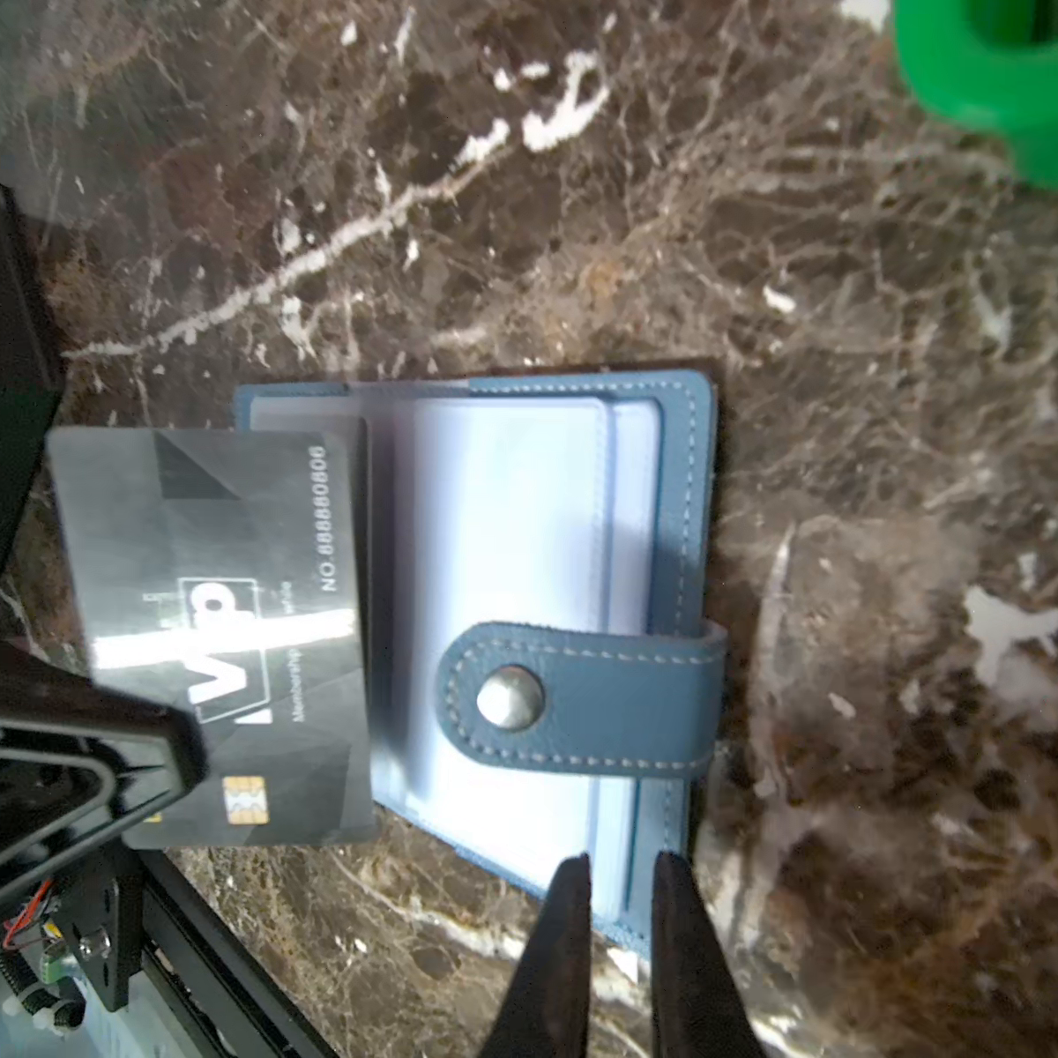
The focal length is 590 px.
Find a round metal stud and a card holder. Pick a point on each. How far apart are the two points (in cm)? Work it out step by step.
Round metal stud: pixel (512, 696), depth ≈ 8.8 cm
Card holder: pixel (536, 504), depth ≈ 11.8 cm
Gap in the image plane ≈ 2.9 cm
Depth gap = 11.8 − 8.8 = 3.0 cm
Distance = √(gap in the image plane² + depth gap²) = √(2.9² + 3.0²) = 4.2 cm
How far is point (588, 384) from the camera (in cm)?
11.2
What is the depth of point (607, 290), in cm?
11.5
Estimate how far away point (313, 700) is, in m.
0.128
